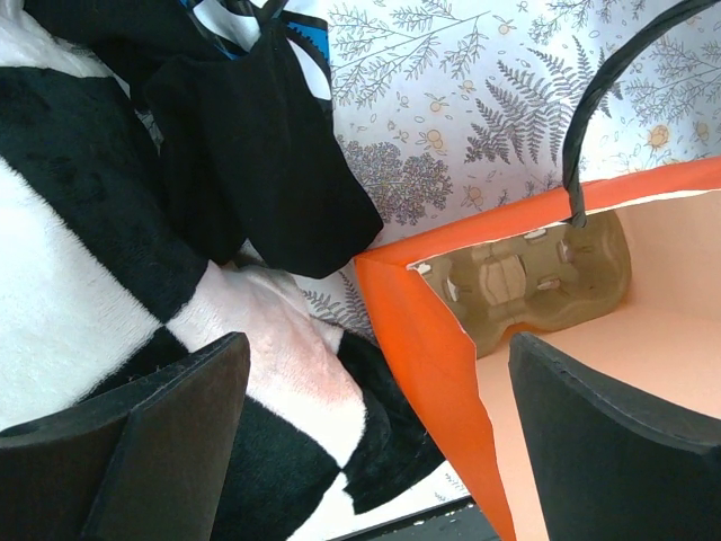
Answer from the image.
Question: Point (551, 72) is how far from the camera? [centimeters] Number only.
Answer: 41.0

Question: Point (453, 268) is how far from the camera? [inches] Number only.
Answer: 14.8

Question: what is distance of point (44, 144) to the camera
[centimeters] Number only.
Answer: 25.4

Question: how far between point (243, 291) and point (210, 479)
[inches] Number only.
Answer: 8.6

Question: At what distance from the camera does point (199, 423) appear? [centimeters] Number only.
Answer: 11.0

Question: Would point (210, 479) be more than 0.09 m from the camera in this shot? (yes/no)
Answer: Yes.

